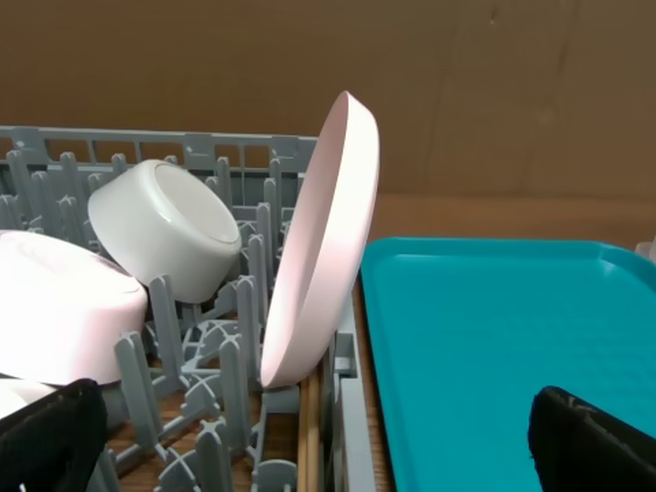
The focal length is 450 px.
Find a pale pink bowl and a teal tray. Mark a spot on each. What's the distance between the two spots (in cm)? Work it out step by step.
Pale pink bowl: at (325, 241), depth ≈ 19.7 cm
Teal tray: at (504, 319), depth ≈ 38.5 cm
Offset across the image ≈ 17.1 cm
Depth offset = 38.5 − 19.7 = 18.8 cm
Total distance = √(offset across the image² + depth offset²) = √(17.1² + 18.8²) = 25.4 cm
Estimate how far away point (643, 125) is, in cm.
58.2
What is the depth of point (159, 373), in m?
0.301
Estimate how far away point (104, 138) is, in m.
0.482
